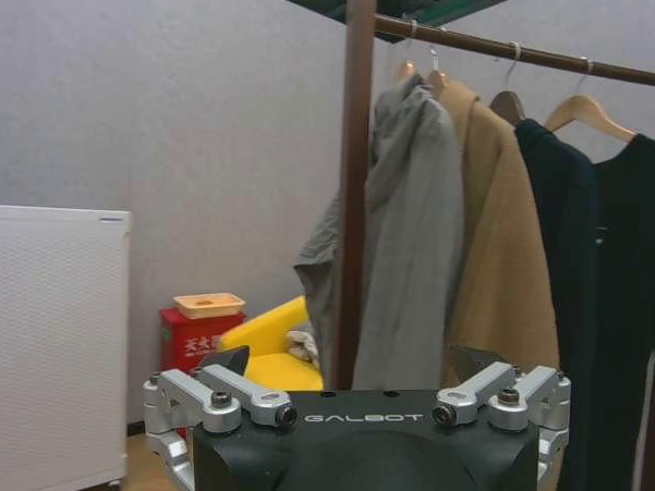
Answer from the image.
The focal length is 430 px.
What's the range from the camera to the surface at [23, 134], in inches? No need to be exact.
roughly 66 inches
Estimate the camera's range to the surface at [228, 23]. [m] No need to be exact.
roughly 2.09 metres
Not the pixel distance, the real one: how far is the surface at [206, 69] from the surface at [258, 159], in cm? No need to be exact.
roughly 49 centimetres
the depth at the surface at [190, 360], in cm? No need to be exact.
roughly 188 centimetres
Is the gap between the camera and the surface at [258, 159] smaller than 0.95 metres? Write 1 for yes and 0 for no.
0
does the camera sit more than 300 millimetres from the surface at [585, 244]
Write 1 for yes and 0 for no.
1
